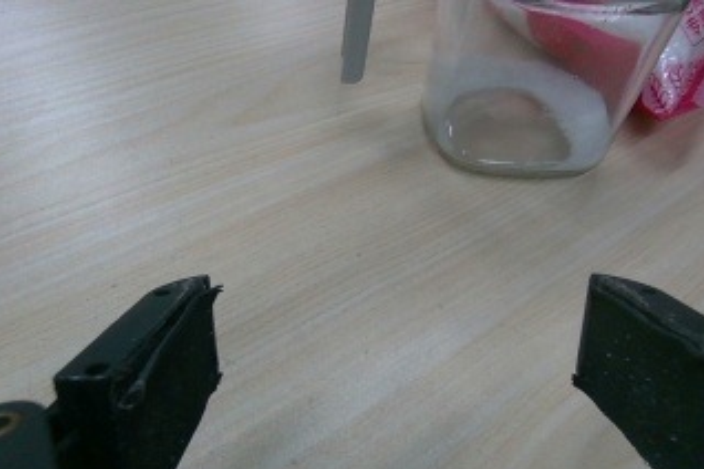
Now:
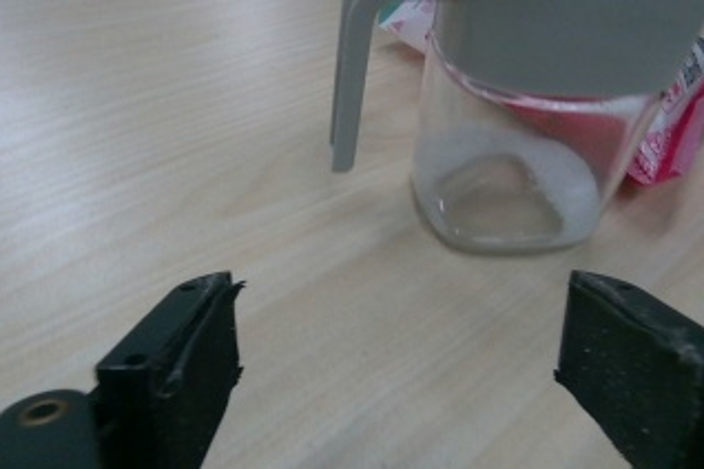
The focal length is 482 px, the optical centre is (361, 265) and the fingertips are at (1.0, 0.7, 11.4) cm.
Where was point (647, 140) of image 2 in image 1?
[668, 71]
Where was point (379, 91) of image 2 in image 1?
[401, 20]
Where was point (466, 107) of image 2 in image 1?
[481, 36]
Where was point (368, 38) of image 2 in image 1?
out of view
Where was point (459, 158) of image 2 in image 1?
[471, 85]
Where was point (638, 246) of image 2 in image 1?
[646, 179]
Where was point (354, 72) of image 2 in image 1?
out of view
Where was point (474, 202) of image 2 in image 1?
[484, 127]
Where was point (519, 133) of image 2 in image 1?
[534, 67]
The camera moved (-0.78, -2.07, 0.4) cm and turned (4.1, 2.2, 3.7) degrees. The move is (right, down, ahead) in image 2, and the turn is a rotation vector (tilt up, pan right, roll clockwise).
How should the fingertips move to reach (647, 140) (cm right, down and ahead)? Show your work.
Same point in image 1: (668, 71)
Lens distortion: small
Without the rotation = (668, 71) rotated by (-4.1, -2.2, -3.7) degrees = (624, 96)
Disparity in y = 96 - 140 = -44 px
Pixels from centre = 96 - 265 = -169 px
Depth = (focal length * move down - pixels from centre * move ahead) / disparity = (482 * (-2.07) - (-169) * 0.4) / (-44) = (-997.74 - (-67.6)) / (-44) = -930.14 / (-44) = 21.1 cm
Right of the camera: about 12.7 cm
Down from the camera: about -5.6 cm
From the fingertips = (right, down, depth) - fingertips = (12.7, -5.6, 21.1) - (1.0, 0.7, 11.4) = (11.7, -6.3, 9.7) cm
Would closing now pinch that exact spot? no
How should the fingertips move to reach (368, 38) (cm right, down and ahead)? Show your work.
Same point in image 1: out of view, so can't triangulate
Estimated depth: about 14.6 cm
Right of the camera = (x - centre x) * depth / focal length = (368 - 361) * 14.6 / 482 = 0.2 cm
Down from the camera = (y - centre y) * depth / focal length = (38 - 265) * 14.6 / 482 = -6.9 cm
From the fingertips = (right, down, depth) - fingertips = (0.2, -6.9, 14.6) - (1.0, 0.7, 11.4) = (-0.8, -7.6, 3.2) cm
Would closing now pinch that exact spot? no
